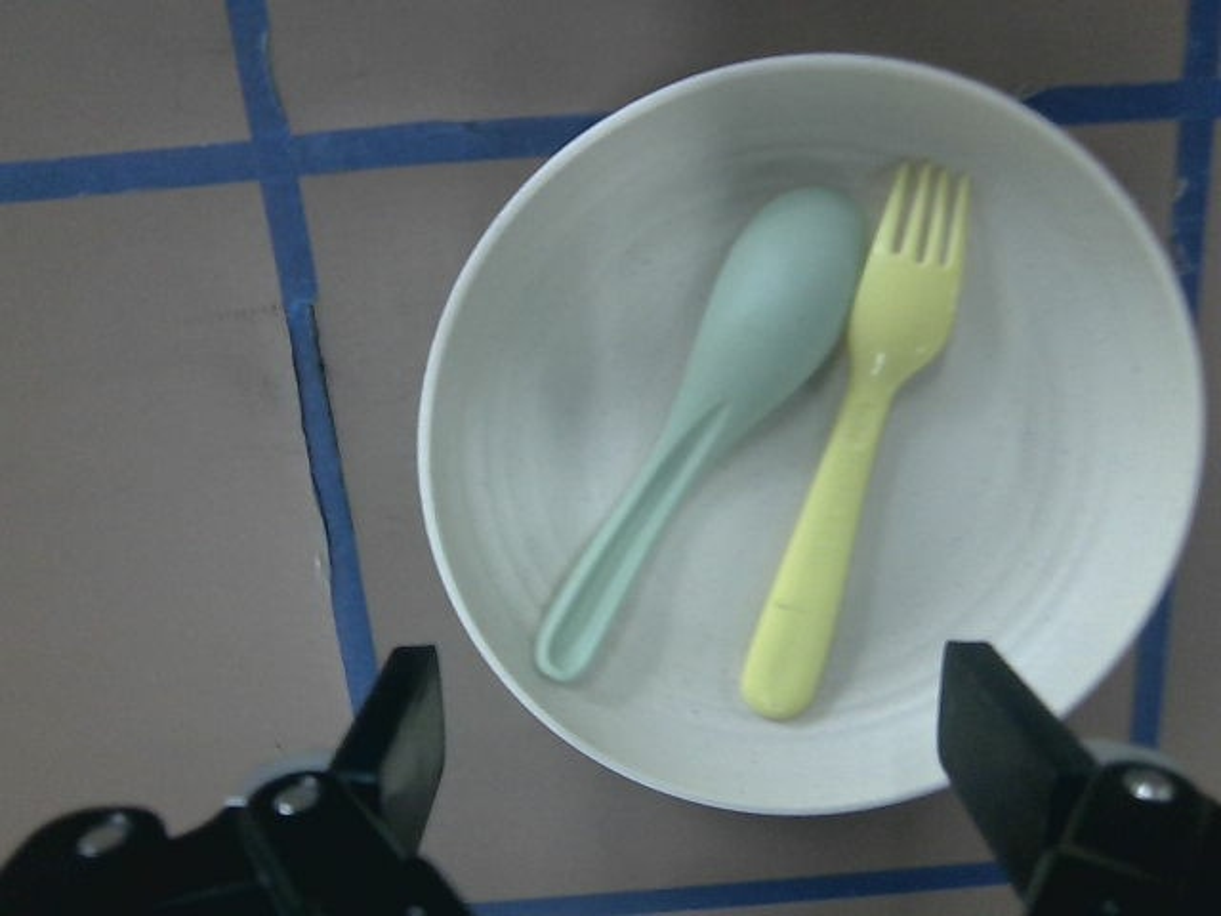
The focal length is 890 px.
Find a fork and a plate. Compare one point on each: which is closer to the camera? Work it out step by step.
Fork: pixel (905, 306), depth ≈ 22.2 cm
Plate: pixel (1033, 495), depth ≈ 25.8 cm
Depths: 22.2 < 25.8
Closer: fork
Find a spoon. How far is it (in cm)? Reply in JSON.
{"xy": [786, 281], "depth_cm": 22.1}
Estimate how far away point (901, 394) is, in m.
0.249
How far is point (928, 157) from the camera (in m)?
0.221
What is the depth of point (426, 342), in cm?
24.0
